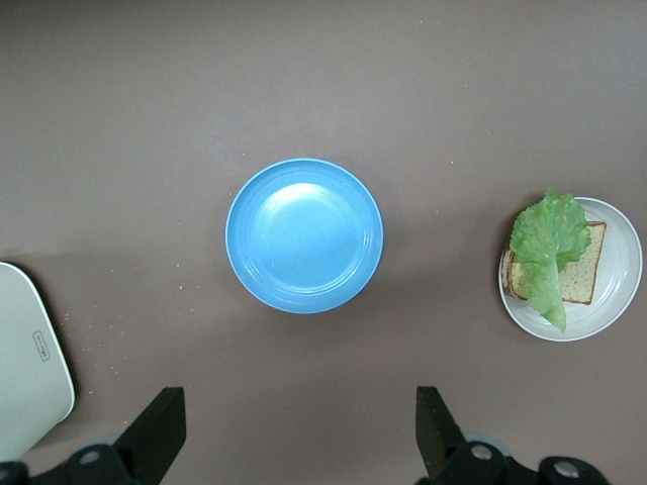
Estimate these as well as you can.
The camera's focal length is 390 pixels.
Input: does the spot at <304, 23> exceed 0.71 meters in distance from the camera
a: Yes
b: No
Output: b
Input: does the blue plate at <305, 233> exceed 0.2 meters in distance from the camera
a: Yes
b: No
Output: a
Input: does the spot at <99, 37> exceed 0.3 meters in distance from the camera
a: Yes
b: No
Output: a
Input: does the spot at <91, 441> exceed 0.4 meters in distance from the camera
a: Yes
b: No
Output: a
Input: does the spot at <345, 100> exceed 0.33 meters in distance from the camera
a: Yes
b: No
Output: a
